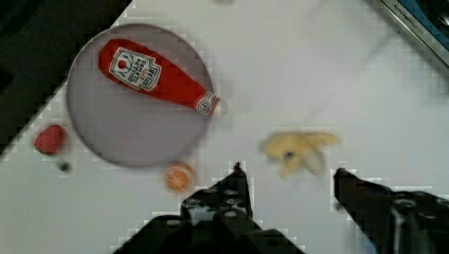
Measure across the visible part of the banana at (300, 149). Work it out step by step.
Physical size ≈ 6.4 cm
Opposite edges: (300, 131), (300, 168)
Apparent size = 168 - 131 = 37 px
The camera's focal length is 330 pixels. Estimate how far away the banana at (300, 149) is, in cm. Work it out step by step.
Distance = focal length · physical size / apparent size = 330 · 6.4 / 37 = 57.1 cm
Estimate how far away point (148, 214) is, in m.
0.571
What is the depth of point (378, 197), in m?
0.135
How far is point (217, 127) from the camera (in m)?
0.567
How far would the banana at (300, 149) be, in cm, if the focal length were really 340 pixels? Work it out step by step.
Distance = focal length · physical size / apparent size = 340 · 6.4 / 37 = 58.8 cm
